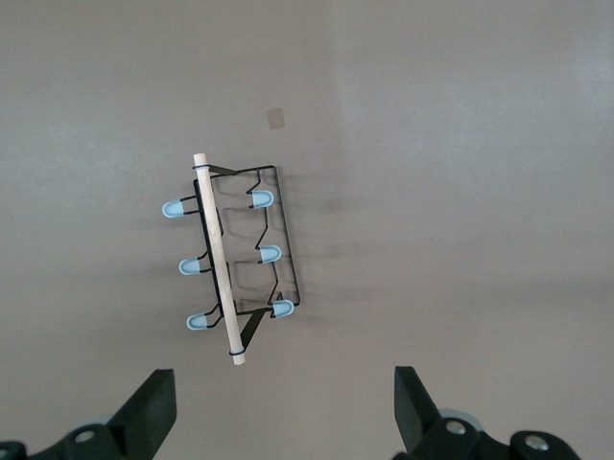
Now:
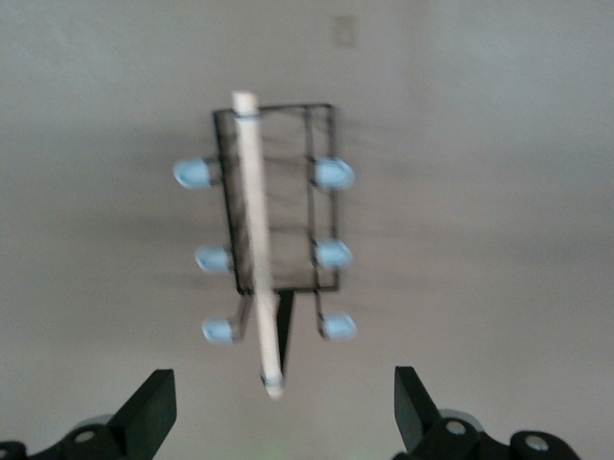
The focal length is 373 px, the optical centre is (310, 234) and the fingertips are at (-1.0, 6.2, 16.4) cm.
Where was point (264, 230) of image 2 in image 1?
[218, 235]
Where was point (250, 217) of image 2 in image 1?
[209, 228]
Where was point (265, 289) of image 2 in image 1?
[223, 279]
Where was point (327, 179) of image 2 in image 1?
[258, 202]
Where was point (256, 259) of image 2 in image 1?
[214, 256]
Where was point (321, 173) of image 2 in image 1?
[254, 199]
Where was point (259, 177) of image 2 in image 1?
[210, 200]
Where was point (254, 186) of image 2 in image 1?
[207, 206]
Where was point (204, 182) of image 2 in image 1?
[181, 213]
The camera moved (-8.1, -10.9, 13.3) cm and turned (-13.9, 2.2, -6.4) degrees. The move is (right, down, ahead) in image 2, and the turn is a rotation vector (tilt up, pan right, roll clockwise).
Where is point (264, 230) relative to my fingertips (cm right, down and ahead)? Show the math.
In image 1: (218, 235)
Lens distortion: small
Corrected for the turn = (218, 235) rotated by (13.9, -2.2, 6.4) degrees = (205, 131)
Shift in y = 131 - 230 = -99 px
Pixels from centre = 131 - 234 = -103 px
Depth = (focal length × move down - pixels from centre × move ahead) / shift = (373 × (-10.9) - (-103) × 13.3) / (-99) = (-4065.7 - (-1369.9)) / (-99) = -2695.8 / (-99) = 27.2 cm
Right of the camera = (x - centre x) × depth / focal length = (264 - 310) × 27.2 / 373 = -3.4 cm
Down from the camera = (y - centre y) × depth / focal length = (230 - 234) × 27.2 / 373 = -0.3 cm
From the fingertips = (right, down, depth) - fingertips = (-3.4, -0.3, 27.2) - (-1.0, 6.2, 16.4) = (-2.4, -6.5, 10.8) cm
Between the fingers? no
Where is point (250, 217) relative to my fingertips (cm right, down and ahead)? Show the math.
In image 1: (209, 228)
Lens distortion: small
Corrected for the turn = (209, 228) rotated by (13.9, -2.2, 6.4) degrees = (196, 122)
Shift in y = 122 - 217 = -95 px
Pixels from centre = 122 - 234 = -112 px
Depth = (focal length × move down - pixels from centre × move ahead) / shift = (373 × (-10.9) - (-112) × 13.3) / (-95) = (-4065.7 - (-1489.6)) / (-95) = -2576.1 / (-95) = 27.1 cm
Right of the camera = (x - centre x) × depth / focal length = (250 - 310) × 27.1 / 373 = -4.4 cm
Down from the camera = (y - centre y) × depth / focal length = (217 - 234) × 27.1 / 373 = -1.2 cm
From the fingertips = (right, down, depth) - fingertips = (-4.4, -1.2, 27.1) - (-1.0, 6.2, 16.4) = (-3.4, -7.4, 10.7) cm
Between the fingers? no
